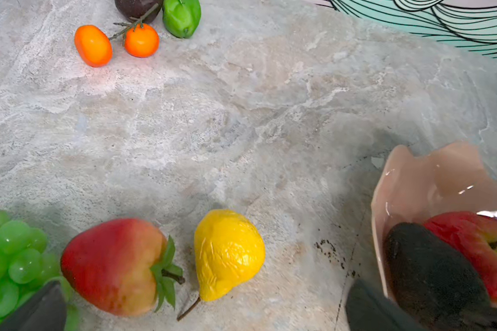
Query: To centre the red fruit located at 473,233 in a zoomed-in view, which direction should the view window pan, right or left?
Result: Right.
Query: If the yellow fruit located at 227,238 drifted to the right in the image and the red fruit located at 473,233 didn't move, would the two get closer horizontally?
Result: Yes.
